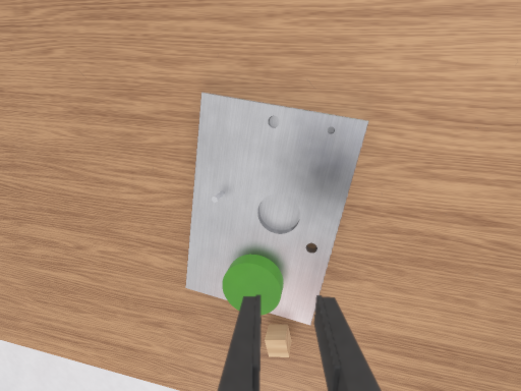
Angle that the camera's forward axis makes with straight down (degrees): 22
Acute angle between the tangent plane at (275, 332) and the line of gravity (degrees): 0
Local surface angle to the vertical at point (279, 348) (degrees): 90
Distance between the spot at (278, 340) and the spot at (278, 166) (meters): 0.16
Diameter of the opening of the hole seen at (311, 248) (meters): 0.01
